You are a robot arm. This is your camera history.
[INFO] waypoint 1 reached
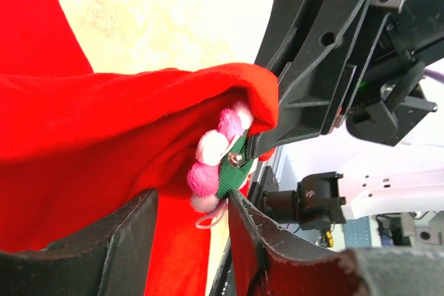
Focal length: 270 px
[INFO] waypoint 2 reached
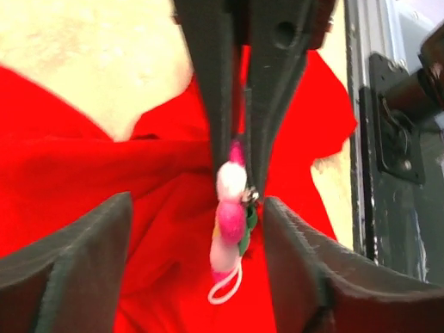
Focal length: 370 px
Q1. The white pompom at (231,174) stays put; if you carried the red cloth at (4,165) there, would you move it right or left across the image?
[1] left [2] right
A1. 2

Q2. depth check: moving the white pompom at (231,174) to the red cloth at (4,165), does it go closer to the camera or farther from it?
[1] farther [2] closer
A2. 1

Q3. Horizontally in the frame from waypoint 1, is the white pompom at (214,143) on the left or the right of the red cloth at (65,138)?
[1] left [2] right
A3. 2

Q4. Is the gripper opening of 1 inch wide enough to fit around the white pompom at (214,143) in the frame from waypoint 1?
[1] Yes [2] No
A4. 1

